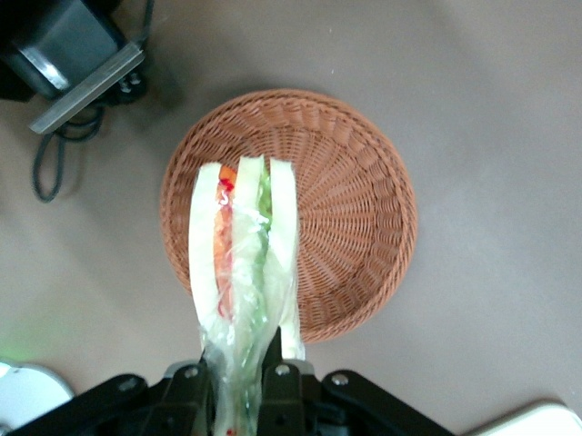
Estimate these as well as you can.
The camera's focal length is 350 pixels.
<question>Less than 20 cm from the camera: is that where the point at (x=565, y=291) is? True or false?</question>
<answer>False</answer>
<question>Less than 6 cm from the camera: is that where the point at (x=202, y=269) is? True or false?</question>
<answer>False</answer>
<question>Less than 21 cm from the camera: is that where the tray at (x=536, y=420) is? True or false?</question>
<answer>False</answer>
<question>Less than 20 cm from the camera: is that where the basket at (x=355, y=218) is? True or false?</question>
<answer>False</answer>
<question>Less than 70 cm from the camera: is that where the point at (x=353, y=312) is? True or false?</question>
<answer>True</answer>
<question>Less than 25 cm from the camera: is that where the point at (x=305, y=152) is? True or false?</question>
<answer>False</answer>
